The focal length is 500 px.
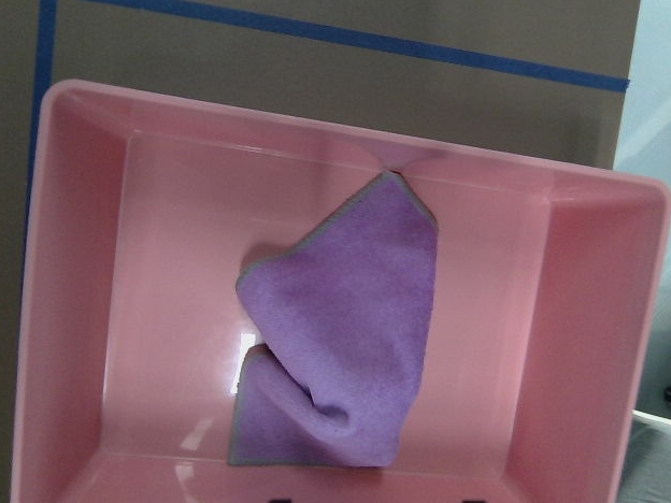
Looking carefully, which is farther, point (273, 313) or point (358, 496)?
point (358, 496)

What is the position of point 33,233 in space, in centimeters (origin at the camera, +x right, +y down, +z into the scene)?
(-13.8, -0.8, 22.7)

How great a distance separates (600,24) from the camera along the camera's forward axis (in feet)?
1.162

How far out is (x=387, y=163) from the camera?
12.94 inches

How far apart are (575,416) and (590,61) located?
0.247 meters

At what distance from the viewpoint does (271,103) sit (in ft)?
1.094

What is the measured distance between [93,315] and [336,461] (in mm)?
188

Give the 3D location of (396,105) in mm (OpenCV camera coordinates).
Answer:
(42, -101, 344)

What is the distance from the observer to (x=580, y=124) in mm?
361

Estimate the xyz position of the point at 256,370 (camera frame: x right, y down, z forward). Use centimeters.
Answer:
(-5.3, 8.0, 33.3)

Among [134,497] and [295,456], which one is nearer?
[134,497]

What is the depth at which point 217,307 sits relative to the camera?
339mm

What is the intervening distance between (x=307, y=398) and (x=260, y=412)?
3.9 cm

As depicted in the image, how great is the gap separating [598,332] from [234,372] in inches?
9.31

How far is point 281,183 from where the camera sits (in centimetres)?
33.6

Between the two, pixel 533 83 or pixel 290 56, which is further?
pixel 533 83

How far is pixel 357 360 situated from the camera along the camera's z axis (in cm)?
31.6

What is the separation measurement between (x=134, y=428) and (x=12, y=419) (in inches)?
3.22

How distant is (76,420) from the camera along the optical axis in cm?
30.1

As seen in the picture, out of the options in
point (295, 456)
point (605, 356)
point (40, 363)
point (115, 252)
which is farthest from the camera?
point (295, 456)

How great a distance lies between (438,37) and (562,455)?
0.290 metres

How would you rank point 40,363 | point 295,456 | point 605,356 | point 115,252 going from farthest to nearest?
point 295,456, point 115,252, point 605,356, point 40,363

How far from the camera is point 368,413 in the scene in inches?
12.48
